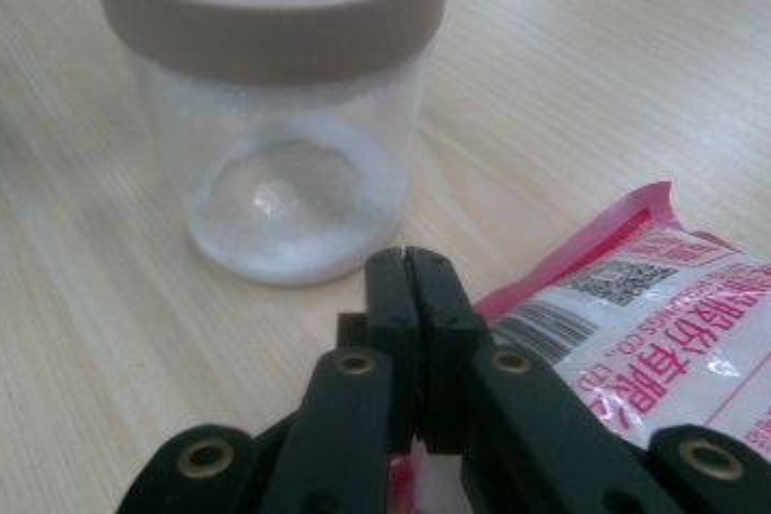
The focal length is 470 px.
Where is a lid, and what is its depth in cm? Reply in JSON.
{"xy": [245, 39], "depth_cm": 8.1}
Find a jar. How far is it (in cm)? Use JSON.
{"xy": [281, 76], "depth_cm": 8.7}
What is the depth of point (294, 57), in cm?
8.4
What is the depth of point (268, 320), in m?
0.14
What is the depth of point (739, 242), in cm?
18.0
